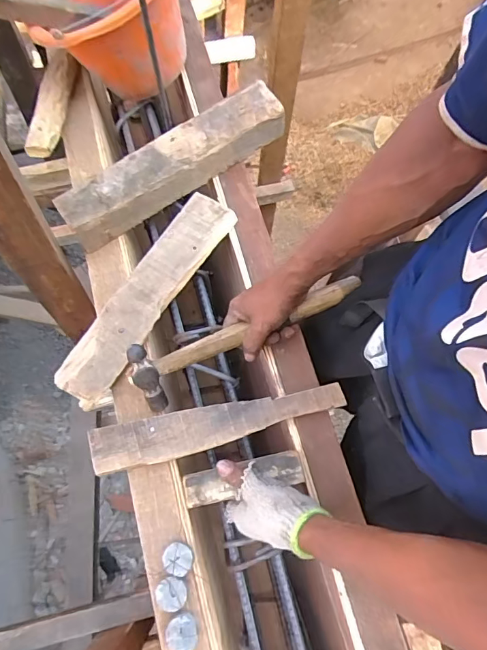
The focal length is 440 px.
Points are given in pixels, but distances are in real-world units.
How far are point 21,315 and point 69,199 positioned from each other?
1.77 metres

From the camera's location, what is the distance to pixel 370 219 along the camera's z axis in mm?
447

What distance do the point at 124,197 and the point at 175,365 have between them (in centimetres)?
26.2

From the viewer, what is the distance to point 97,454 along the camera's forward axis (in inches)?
21.62

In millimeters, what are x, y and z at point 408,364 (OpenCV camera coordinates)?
(138, 33, 370)

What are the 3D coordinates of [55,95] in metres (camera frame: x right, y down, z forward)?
(-0.311, -0.379, 0.722)

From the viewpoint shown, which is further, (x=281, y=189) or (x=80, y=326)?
(x=281, y=189)

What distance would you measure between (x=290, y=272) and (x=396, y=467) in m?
0.25

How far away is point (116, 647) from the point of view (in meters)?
0.66

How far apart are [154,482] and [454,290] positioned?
42.7cm

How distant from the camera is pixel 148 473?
0.56m

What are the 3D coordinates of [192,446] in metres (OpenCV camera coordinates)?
(-0.066, 0.156, 0.551)

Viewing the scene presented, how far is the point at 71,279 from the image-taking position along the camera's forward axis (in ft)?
2.24

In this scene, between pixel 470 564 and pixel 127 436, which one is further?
pixel 127 436

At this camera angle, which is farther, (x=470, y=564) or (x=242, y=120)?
(x=242, y=120)

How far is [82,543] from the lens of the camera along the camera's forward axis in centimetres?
172.9

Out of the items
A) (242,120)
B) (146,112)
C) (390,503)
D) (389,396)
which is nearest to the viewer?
(389,396)

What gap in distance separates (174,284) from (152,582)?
0.39 meters

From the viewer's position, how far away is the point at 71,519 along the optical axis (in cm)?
172.1

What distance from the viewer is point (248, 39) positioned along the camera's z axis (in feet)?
5.33

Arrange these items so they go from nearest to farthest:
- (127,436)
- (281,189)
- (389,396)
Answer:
1. (389,396)
2. (127,436)
3. (281,189)

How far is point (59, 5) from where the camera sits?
0.68 meters

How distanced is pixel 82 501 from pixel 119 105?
1.52 metres
